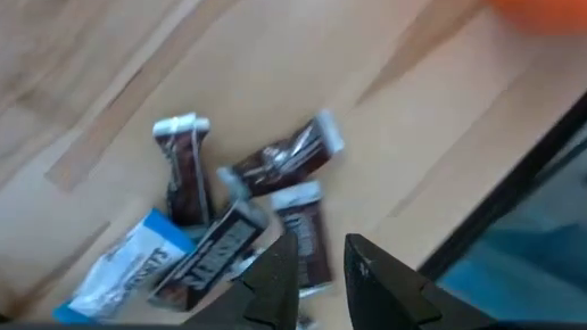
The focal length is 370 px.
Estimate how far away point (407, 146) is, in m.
0.248
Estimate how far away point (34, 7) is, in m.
0.181
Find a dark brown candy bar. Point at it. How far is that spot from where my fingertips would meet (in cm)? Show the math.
Where the fingertips would meet: at (325, 253), depth ≈ 11.0 cm
Dark brown candy bar: at (237, 229), depth ≈ 22.4 cm
Forward = object depth − fingertip depth = 22.4 − 11.0 = 11.4 cm
Right of the fingertips ≈ -4.3 cm
Down from the fingertips ≈ 0.6 cm
Distance = √(forward² + right² + down²) = √(11.4² + (-4.3)² + 0.6²) = 12.2 cm
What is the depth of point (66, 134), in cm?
20.0
